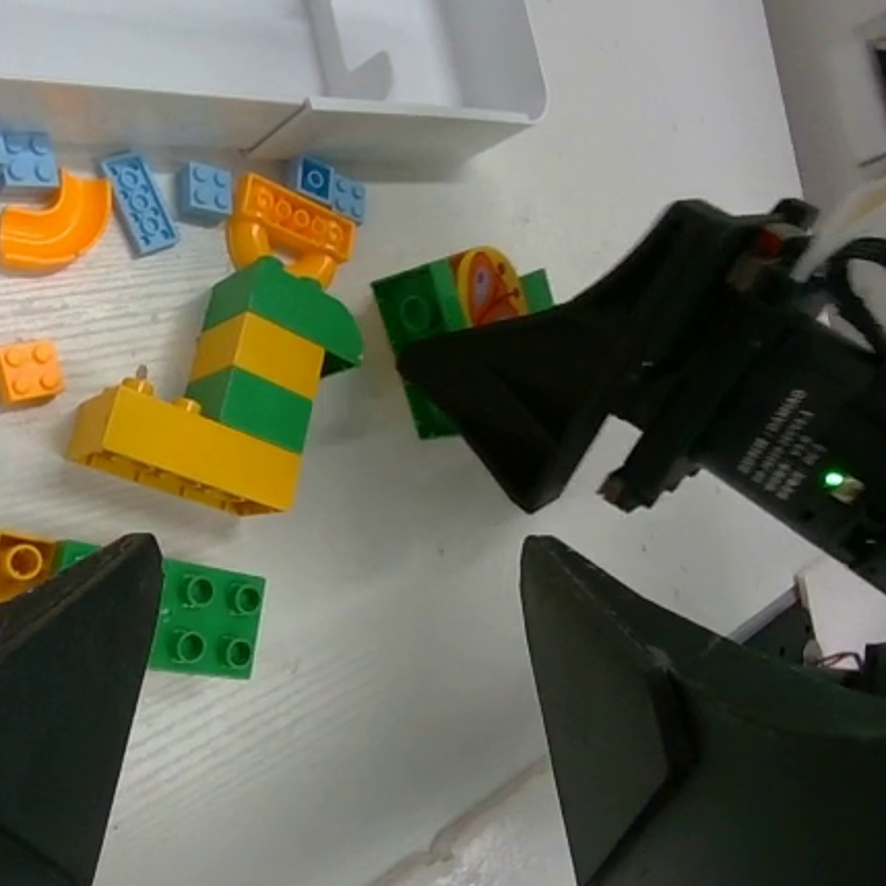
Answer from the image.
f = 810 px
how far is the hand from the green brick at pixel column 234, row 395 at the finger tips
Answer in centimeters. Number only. 11.2
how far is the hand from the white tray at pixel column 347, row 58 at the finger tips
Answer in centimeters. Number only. 23.5
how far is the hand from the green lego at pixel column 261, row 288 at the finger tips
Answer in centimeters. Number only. 13.5
